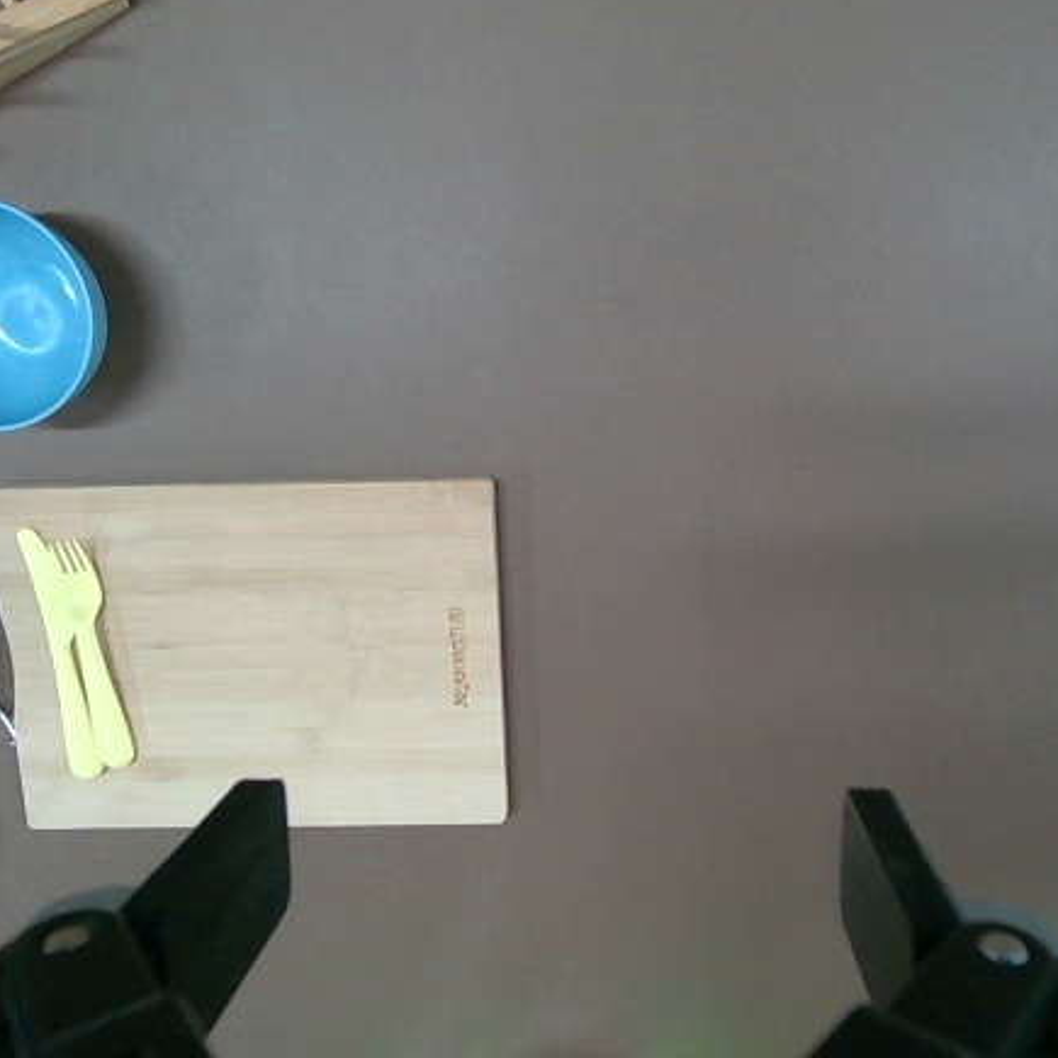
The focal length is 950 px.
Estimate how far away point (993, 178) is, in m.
0.59
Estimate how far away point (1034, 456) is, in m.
0.62
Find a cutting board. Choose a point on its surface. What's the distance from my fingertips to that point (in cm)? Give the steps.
Where the fingertips would meet: pixel (566, 840), depth: about 16.4 cm
Cutting board: pixel (302, 631), depth: about 61.7 cm
Ahead = object depth - fingertip depth = 61.7 - 16.4 = 45.3 cm
Right of the fingertips: about -20.1 cm
Down from the fingertips: about 3.4 cm
Distance = sqrt(ahead^2 + right^2 + down^2) = sqrt(45.3^2 + (-20.1)^2 + 3.4^2) = 49.7 cm
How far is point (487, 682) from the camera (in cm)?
62.5
